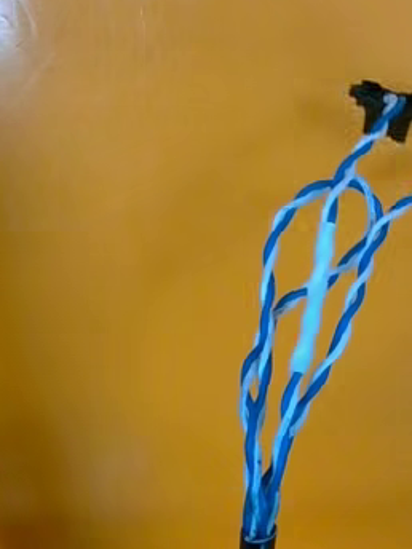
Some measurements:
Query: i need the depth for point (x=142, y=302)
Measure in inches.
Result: That's 6.1 inches.
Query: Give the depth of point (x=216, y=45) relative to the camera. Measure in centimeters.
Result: Estimated at 13.4 centimeters.
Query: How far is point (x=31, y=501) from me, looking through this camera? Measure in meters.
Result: I'd say 0.178 meters.
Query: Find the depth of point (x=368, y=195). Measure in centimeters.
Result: Somewhere near 14.0 centimeters.
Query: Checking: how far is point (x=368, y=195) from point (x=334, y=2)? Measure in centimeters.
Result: Approximately 4.0 centimeters.
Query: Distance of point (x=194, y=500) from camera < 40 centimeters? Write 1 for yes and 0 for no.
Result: 1
